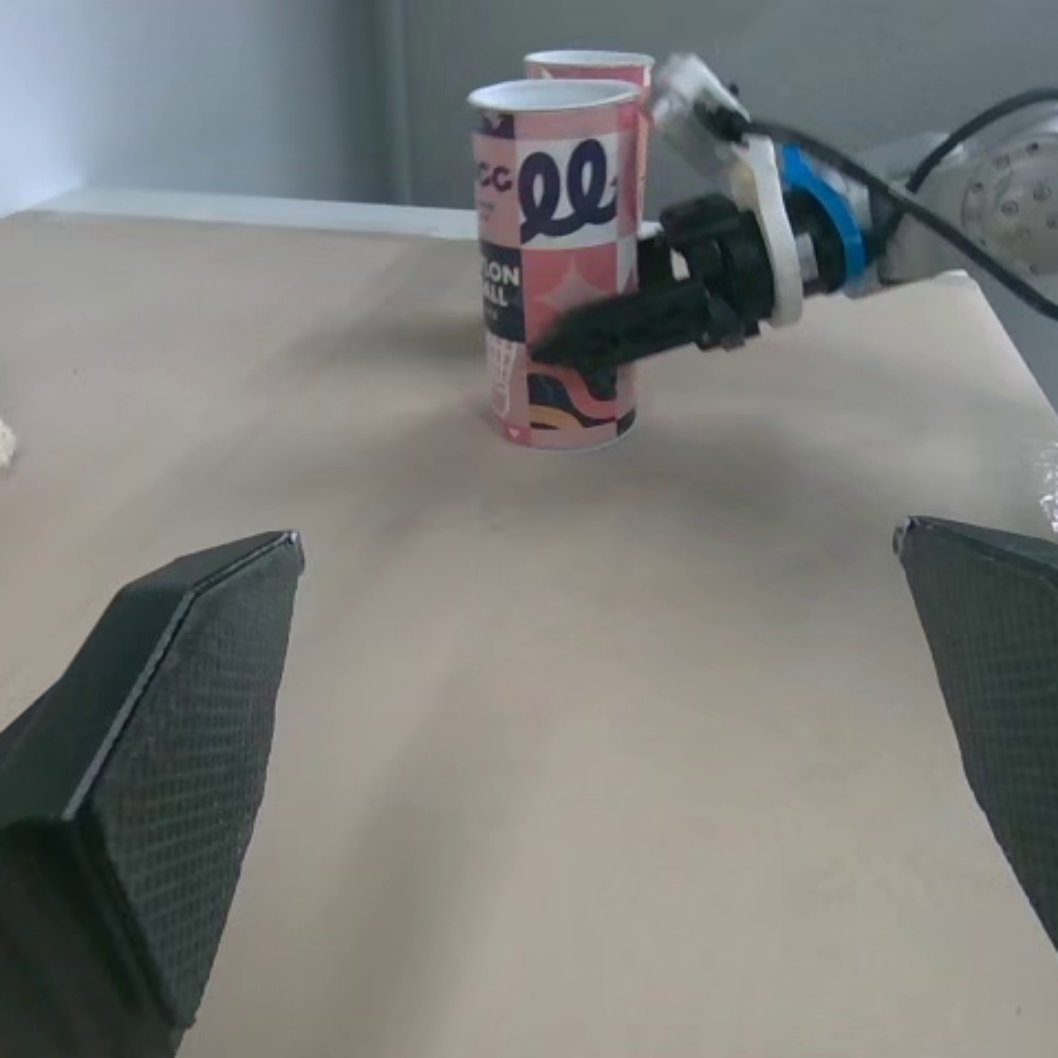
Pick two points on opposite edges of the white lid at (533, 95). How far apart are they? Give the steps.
True size ≈ 6.6 cm
Edges: (470, 95), (638, 95)
Size in pixels = 638 − 470 = 168 px
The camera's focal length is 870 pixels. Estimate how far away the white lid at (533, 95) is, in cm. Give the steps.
Distance from the camera = focal length × true size ÷ size in pixels = 870 × 6.6 ÷ 168 = 34.2 cm
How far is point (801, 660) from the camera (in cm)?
28.5
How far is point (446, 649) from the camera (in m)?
0.288
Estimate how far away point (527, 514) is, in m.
0.361
